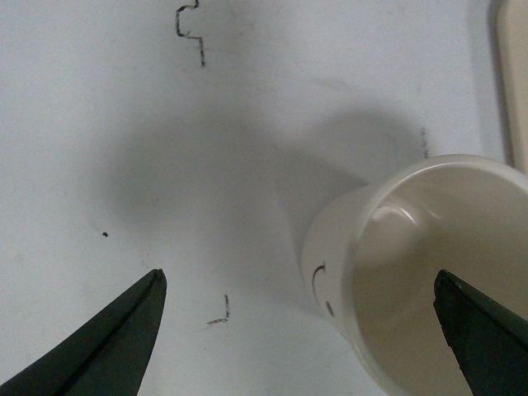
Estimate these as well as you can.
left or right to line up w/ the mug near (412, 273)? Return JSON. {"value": "right"}
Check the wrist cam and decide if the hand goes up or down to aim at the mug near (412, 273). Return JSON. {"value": "down"}
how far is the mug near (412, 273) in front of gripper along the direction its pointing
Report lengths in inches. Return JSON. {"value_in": 3.0}
